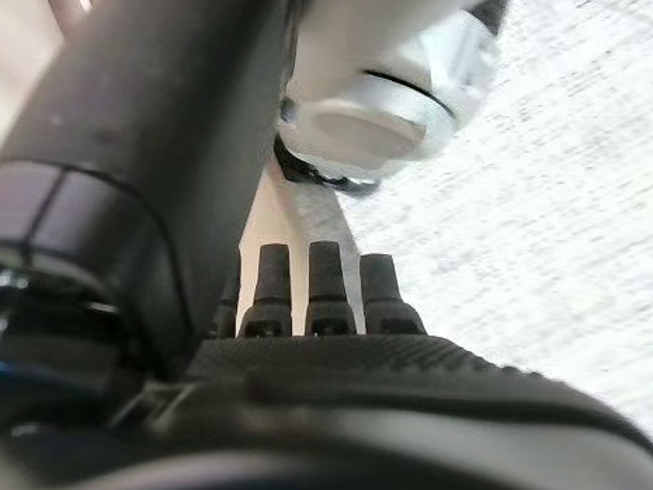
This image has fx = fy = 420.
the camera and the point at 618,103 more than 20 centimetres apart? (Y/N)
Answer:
Y
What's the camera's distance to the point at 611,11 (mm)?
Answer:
Its depth is about 483 millimetres.
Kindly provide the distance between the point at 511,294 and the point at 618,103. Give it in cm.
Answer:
Looks like 23.1 centimetres.
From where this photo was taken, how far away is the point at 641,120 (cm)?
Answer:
Looks like 49.3 centimetres.
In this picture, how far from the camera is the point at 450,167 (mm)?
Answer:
Approximately 516 millimetres.
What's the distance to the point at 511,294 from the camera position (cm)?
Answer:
About 52.5 centimetres from the camera.
